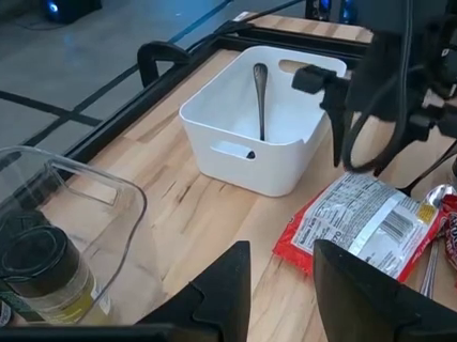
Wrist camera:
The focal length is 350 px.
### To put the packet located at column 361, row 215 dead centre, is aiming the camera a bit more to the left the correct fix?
no

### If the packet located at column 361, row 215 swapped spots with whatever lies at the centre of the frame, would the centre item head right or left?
right

